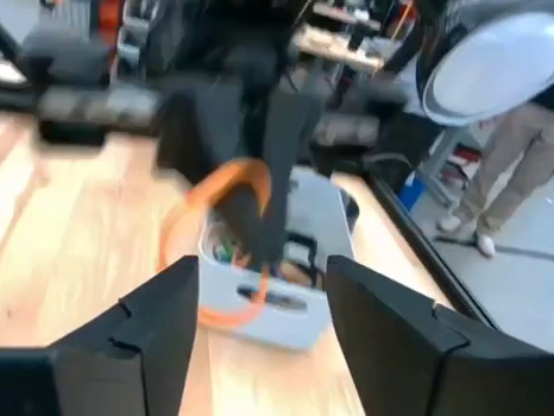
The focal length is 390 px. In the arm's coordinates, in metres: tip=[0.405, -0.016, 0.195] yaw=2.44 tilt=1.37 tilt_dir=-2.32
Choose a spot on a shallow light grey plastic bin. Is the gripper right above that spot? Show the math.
Shallow light grey plastic bin: at (289, 328)
Going straight down, the gripper lands: below the picture
Gap right in the picture ≈ 0.086 m
Gap up in the picture ≈ 0.133 m
Picture right, in the arm's axes = (cos(yaw), sin(yaw)) = (cos(2.44), sin(2.44)) = (-0.764, 0.645)
Picture up, in the arm's axes = (-sin(yaw), cos(yaw)) = (-0.645, -0.764)
Move = gap right · picture right + gap up · picture up = 0.086 · (-0.764, 0.645) + 0.133 · (-0.645, -0.764) = (-0.151, -0.046) m
Target = tip + move = (0.405, -0.016) + (-0.151, -0.046) = (0.254, -0.062) m
Length of the move = √((-0.151)² + (-0.046)²) = 0.158 m
Lined up (within 0.02 m)? 0.158 ≥ 0.02, so no
